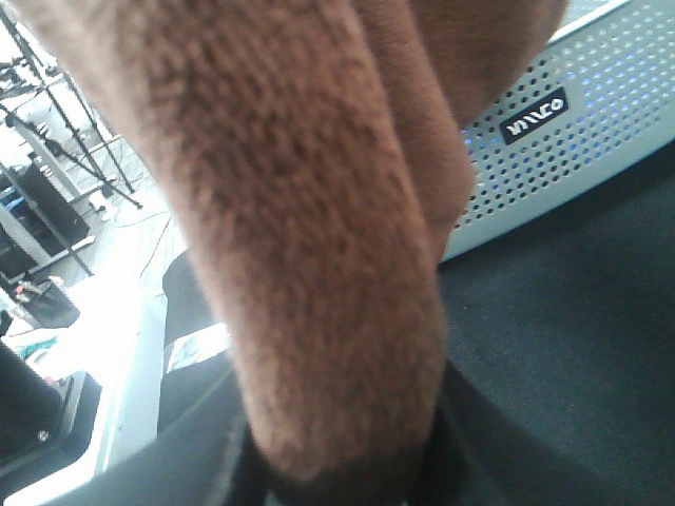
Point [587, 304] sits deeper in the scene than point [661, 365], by 0.041 metres.
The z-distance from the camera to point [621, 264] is 0.309 metres.
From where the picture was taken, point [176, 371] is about 0.512 metres away.
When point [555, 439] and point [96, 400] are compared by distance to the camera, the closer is point [555, 439].
